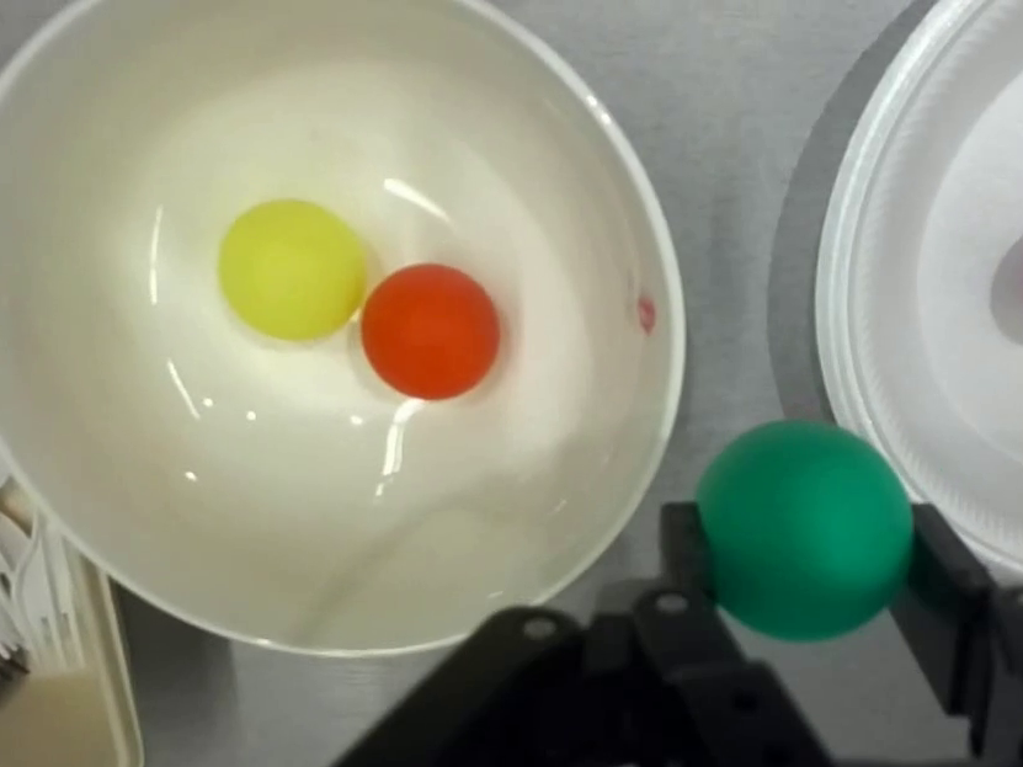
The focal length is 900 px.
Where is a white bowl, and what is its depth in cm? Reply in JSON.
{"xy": [525, 531], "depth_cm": 26.3}
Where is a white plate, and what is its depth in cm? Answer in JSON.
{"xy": [980, 493], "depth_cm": 30.6}
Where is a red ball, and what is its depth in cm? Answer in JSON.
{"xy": [432, 331], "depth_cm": 25.2}
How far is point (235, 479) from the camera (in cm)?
27.1
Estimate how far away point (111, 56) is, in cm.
21.0
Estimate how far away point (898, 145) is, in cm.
26.1
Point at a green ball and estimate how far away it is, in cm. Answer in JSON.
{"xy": [802, 531], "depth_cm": 15.0}
